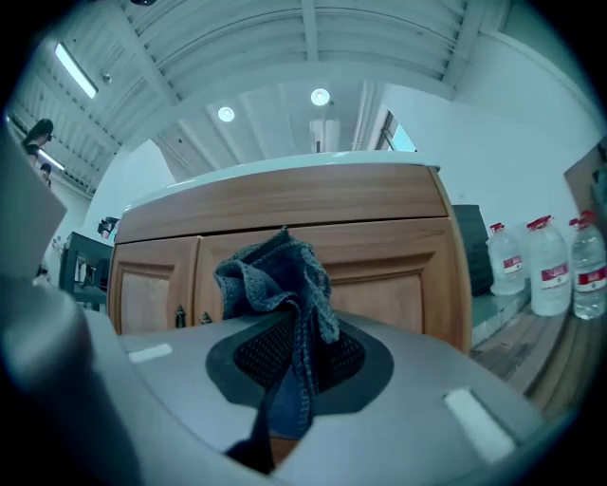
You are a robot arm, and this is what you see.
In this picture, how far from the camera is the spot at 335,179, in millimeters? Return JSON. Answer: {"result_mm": 142}
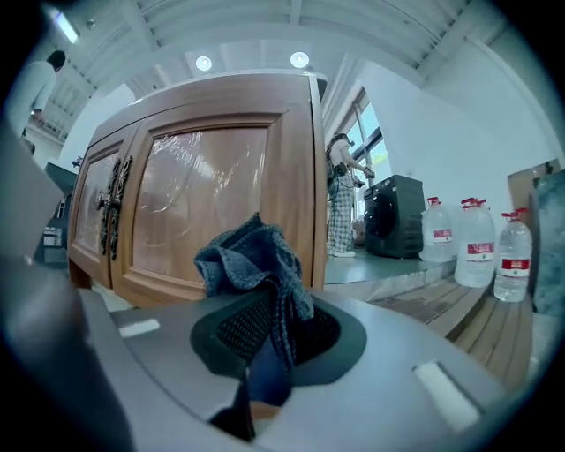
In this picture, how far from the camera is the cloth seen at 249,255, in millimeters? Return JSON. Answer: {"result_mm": 95}
